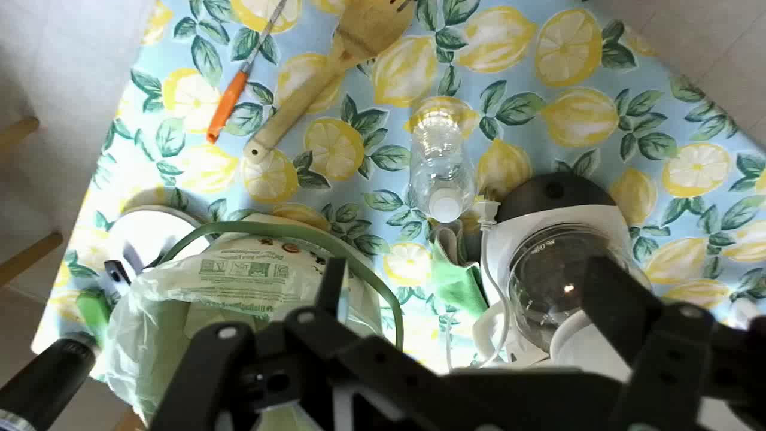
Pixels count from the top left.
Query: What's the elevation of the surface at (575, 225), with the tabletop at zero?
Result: Approximately 6.1 centimetres.
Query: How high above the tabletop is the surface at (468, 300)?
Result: Approximately 3.8 centimetres.
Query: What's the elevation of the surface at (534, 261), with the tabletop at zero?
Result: Approximately 9.3 centimetres.
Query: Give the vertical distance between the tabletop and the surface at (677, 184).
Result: Approximately 0.0 centimetres.
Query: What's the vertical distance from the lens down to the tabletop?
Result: Approximately 52.2 centimetres.
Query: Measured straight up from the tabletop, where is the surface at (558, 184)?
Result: Approximately 2.2 centimetres.
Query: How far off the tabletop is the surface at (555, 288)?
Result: Approximately 13.0 centimetres.
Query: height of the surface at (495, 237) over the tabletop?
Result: Approximately 3.8 centimetres.
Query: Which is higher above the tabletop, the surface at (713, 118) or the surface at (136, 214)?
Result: The surface at (136, 214).
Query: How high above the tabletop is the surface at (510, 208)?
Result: Approximately 2.5 centimetres.
